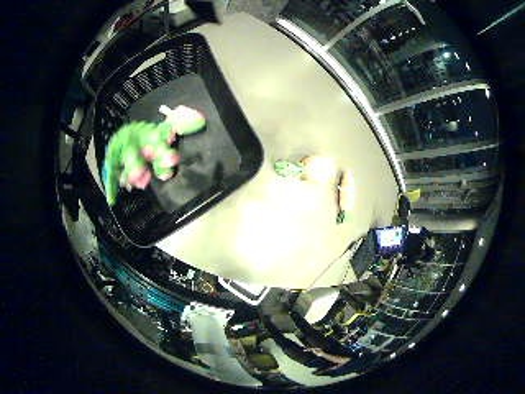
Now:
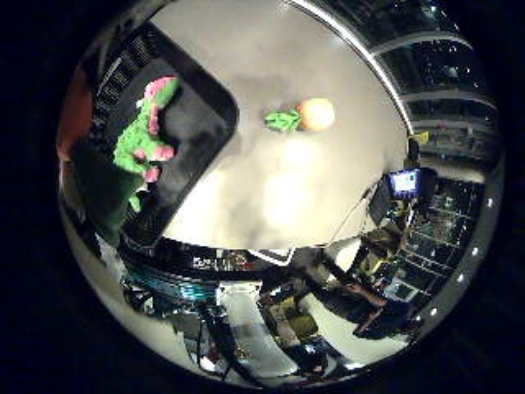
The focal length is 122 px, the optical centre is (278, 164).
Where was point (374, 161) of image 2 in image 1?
[364, 216]
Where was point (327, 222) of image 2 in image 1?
[309, 268]
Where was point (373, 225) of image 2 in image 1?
[354, 277]
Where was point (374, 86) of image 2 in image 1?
[373, 146]
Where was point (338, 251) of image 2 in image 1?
[313, 301]
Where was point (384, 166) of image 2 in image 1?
[372, 222]
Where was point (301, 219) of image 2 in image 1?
[285, 260]
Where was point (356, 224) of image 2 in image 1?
[338, 273]
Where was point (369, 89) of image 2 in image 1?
[369, 149]
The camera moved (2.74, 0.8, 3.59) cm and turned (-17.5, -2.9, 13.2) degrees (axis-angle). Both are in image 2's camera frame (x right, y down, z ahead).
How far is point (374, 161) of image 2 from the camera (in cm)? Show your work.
Match in image 1: (364, 216)
Lens distortion: too large to triangulate
Estimated depth ≈ 54.4 cm
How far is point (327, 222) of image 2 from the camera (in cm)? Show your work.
Match in image 1: (309, 268)
Lens distortion: too large to triangulate
Estimated depth ≈ 43.9 cm
